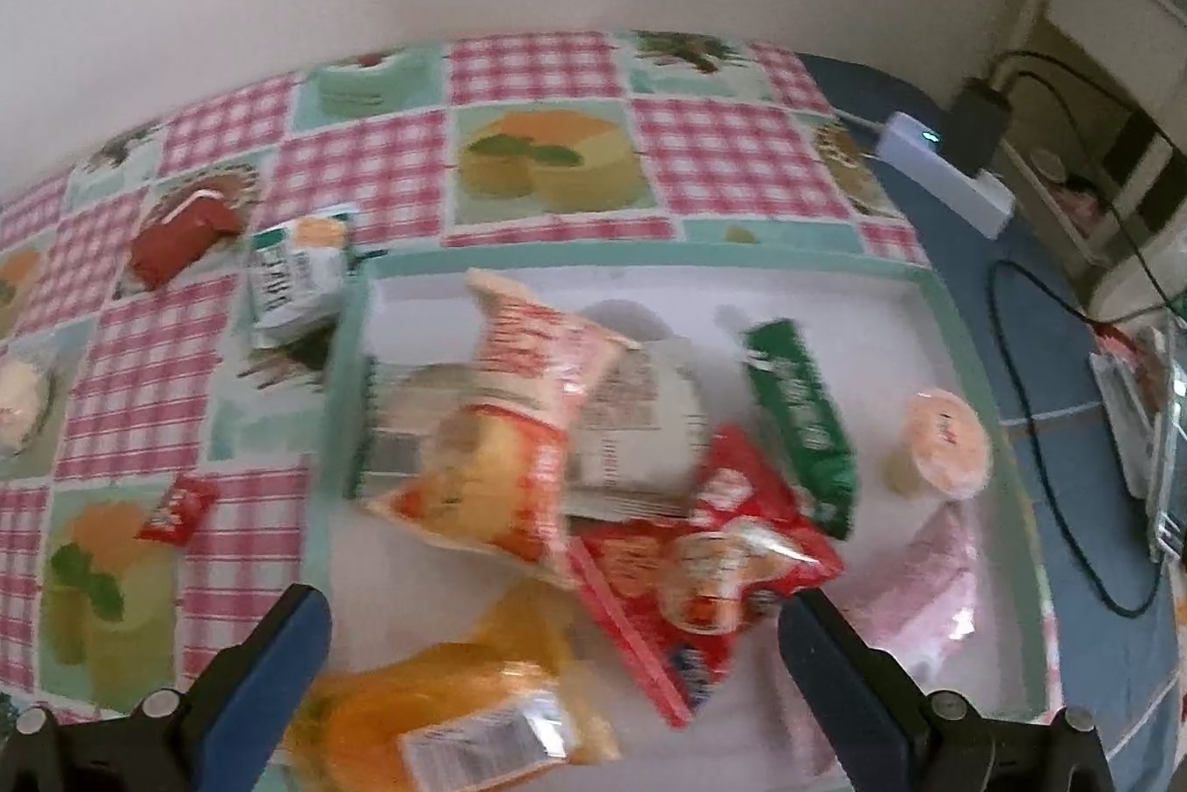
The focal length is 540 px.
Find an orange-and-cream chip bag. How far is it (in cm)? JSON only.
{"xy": [488, 491], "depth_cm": 15.4}
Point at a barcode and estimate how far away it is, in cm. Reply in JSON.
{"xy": [484, 749], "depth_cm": 13.3}
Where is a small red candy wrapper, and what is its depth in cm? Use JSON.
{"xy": [186, 499], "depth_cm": 20.1}
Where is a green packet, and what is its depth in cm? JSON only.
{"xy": [801, 427], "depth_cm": 17.3}
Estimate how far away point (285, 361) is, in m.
0.243
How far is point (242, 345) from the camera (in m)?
0.248
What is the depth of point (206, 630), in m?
0.187
